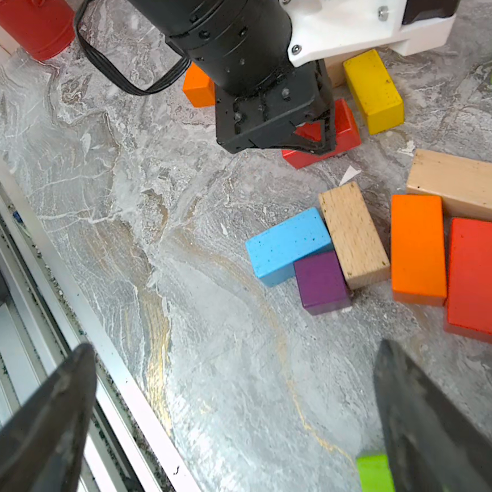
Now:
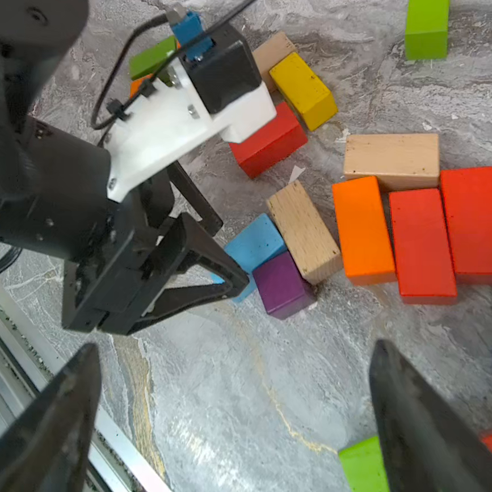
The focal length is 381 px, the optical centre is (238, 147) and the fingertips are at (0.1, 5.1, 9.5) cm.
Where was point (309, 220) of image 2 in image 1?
[361, 224]
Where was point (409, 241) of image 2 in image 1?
[466, 271]
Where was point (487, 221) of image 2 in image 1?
out of view
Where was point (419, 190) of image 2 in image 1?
[486, 223]
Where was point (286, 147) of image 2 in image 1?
[346, 146]
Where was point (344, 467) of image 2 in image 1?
[355, 474]
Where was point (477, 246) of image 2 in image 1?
out of view
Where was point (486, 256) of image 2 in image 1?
out of view
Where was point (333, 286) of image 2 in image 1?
[372, 296]
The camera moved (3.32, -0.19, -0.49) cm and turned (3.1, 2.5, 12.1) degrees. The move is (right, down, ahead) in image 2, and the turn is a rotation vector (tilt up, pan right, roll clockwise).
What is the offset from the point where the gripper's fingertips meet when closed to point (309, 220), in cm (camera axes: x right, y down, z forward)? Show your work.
Match in image 1: (361, 224)
Lens distortion: small
Corrected for the turn = (361, 224) rotated by (-3.1, -2.5, -12.1) degrees = (360, 219)
Shift in x = 360 − 309 = 51 px
Pixels from centre = 360 − 238 = 122 px
Depth = (focal length × move right − pixels from centre × move ahead) / shift = (381 × 3.32 − 122 × (-0.49)) / 51 = (1264.92 − (-59.78)) / 51 = 1324.7 / 51 = 26.0 cm
Right of the camera ≈ 4.8 cm
Down from the camera ≈ 4.6 cm
From the fingertips = (right, down, depth) − fingertips = (4.8, 4.6, 26.0) − (0.1, 5.1, 9.5) = (4.7, -0.5, 16.5) cm
Would the fingertips close on that exact spot? no
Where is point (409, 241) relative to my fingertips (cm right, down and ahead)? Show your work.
Match in image 1: (466, 271)
Lens distortion: small
Corrected for the turn = (466, 271) rotated by (-3.1, -2.5, -12.1) degrees = (470, 242)
Shift in x = 470 − 409 = 61 px
Pixels from centre = 470 − 238 = 232 px
Depth = (focal length × move right − pixels from centre × move ahead) / shift = (381 × 3.32 − 232 × (-0.49)) / 61 = (1264.92 − (-113.68)) / 61 = 1378.6 / 61 = 22.6 cm
Right of the camera ≈ 10.1 cm
Down from the camera ≈ 5.2 cm
From the fingertips = (right, down, depth) − fingertips = (10.1, 5.2, 22.6) − (0.1, 5.1, 9.5) = (10.0, 0.1, 13.1) cm
Would the fingertips close on that exact spot? no
